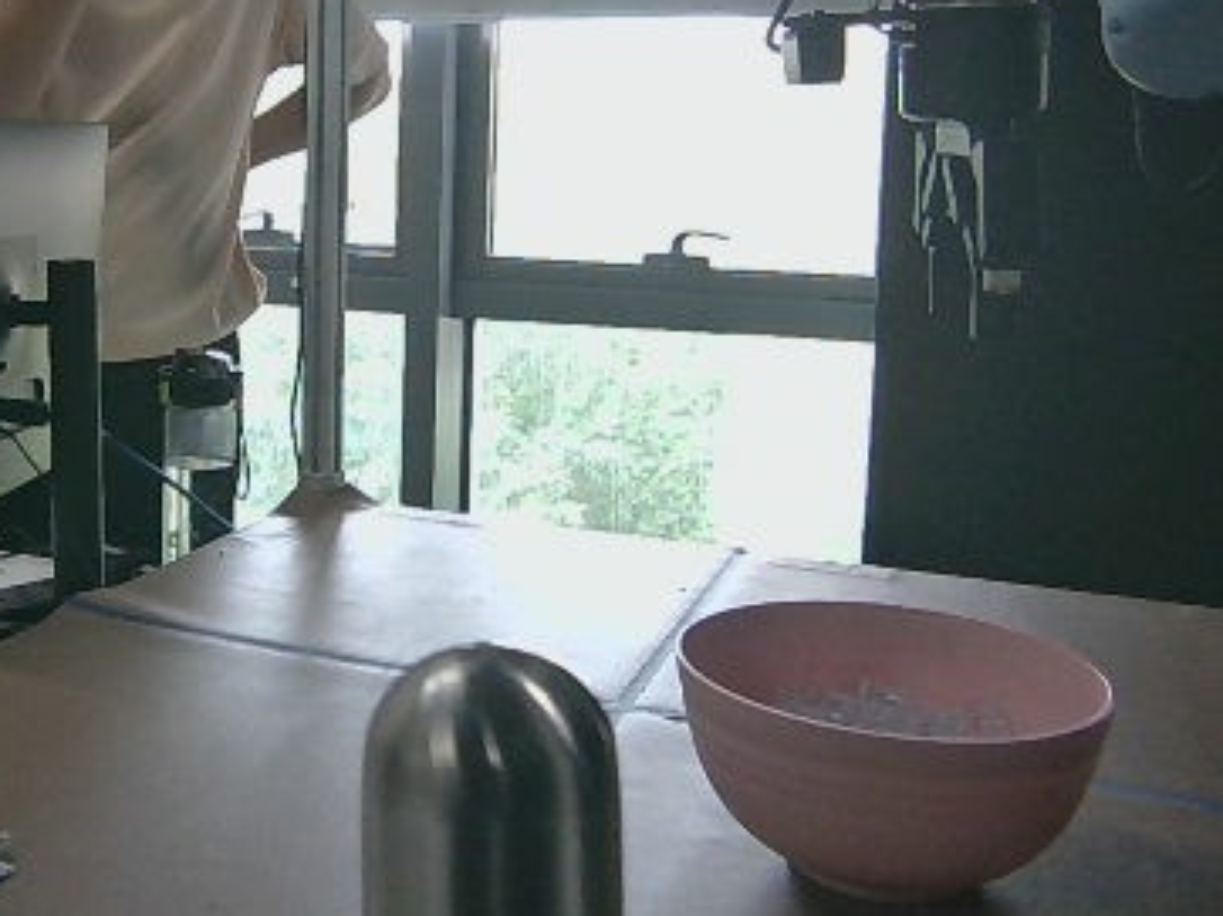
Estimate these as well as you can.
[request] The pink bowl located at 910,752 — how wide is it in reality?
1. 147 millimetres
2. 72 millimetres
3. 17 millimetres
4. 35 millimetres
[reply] 1
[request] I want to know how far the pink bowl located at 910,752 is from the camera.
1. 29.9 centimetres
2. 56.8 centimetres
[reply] 2
